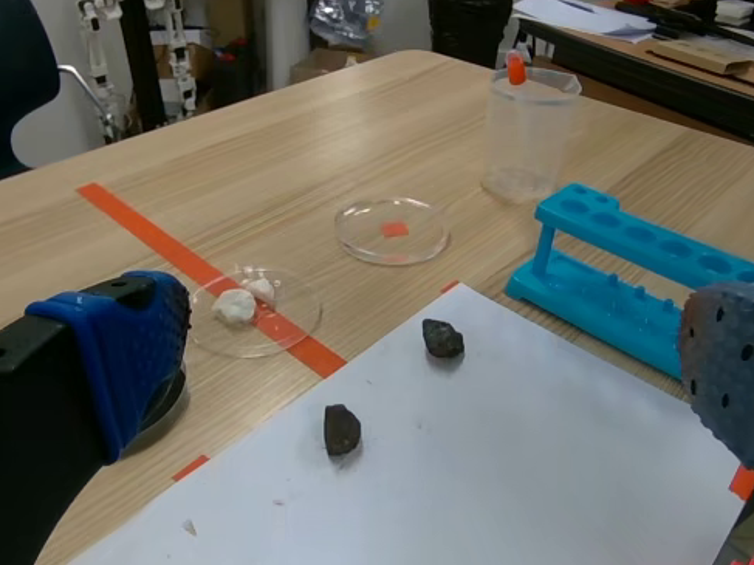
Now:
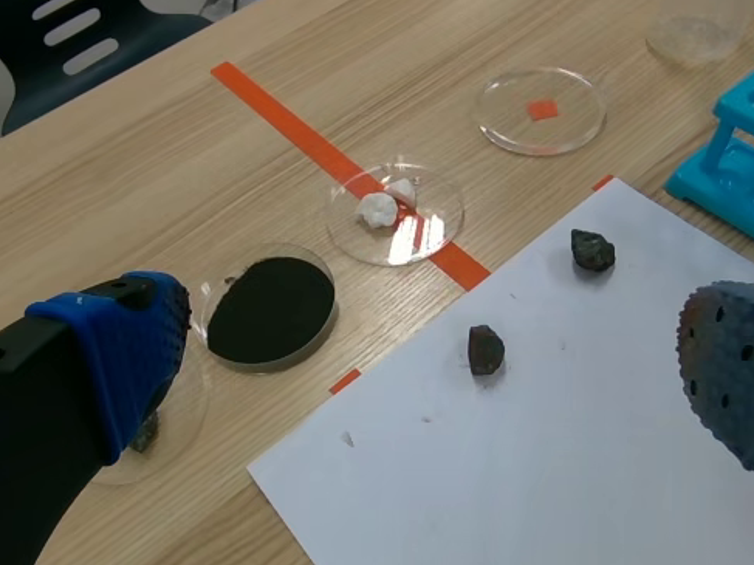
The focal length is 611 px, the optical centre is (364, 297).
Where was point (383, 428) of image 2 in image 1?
[230, 513]
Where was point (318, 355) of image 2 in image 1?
[162, 443]
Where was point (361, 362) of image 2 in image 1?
[210, 448]
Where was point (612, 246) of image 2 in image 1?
[460, 335]
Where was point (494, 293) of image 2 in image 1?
[350, 379]
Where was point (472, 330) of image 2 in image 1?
[328, 410]
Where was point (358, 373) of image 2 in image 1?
[206, 459]
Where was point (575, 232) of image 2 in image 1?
[425, 321]
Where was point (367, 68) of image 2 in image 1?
[234, 194]
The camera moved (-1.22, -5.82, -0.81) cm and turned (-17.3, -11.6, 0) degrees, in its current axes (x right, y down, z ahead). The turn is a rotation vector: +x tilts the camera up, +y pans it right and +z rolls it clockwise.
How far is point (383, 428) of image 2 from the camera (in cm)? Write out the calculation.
In image 1: (230, 513)
Lens distortion: small
Without the rotation = (230, 513) rotated by (17.3, 11.6, 0) degrees = (361, 317)
Shift in y = 317 − 428 = -111 px
Pixels from centre = 317 − 297 = 20 px
Depth = (focal length × move down − pixels from centre × move ahead) / shift = (611 × (-5.82) − 20 × (-0.81)) / (-111) = (-3556.02 − (-16.2)) / (-111) = -3539.82 / (-111) = 31.9 cm
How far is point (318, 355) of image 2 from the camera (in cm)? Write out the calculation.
In image 1: (162, 443)
Lens distortion: small
Without the rotation = (162, 443) rotated by (17.3, 11.6, 0) degrees = (296, 253)
Shift in y = 253 − 355 = -102 px
Pixels from centre = 253 − 297 = -44 px
Depth = (focal length × move down − pixels from centre × move ahead) / shift = (611 × (-5.82) − (-44) × (-0.81)) / (-102) = (-3556.02 − 35.64) / (-102) = -3591.66 / (-102) = 35.2 cm
